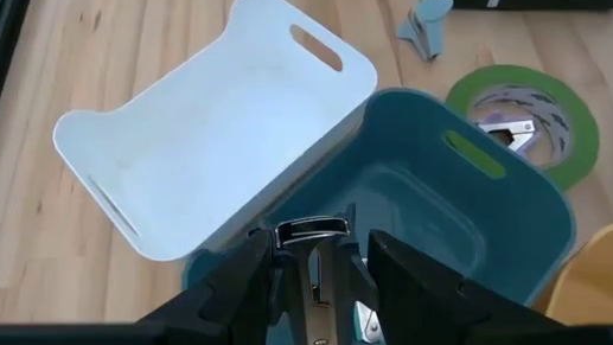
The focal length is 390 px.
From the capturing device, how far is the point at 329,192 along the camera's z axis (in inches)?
11.71

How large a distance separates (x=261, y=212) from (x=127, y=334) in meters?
0.21

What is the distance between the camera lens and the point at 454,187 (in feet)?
0.95

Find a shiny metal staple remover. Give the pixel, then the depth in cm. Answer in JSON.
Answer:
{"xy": [313, 286], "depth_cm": 10.7}

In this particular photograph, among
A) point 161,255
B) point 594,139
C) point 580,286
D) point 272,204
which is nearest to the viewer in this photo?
point 161,255

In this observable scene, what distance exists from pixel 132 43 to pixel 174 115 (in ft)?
0.42

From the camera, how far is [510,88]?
1.107 feet

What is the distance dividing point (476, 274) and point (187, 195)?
0.748ft

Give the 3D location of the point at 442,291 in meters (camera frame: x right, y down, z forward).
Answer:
(0.025, 0.021, 0.070)

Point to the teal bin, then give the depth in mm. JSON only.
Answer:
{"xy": [499, 223], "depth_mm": 272}

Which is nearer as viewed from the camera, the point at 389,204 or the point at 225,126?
the point at 389,204

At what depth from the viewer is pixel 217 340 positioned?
5.1 centimetres

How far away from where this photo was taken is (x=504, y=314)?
0.06 metres

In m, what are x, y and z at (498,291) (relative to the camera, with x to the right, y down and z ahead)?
(0.117, 0.073, 0.237)

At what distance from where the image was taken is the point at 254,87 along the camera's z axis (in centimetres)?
35.6

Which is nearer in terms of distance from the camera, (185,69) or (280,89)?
(185,69)

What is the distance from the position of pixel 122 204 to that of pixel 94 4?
0.26 m

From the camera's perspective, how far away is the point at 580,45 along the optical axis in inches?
15.24

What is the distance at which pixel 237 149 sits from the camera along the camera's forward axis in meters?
0.33
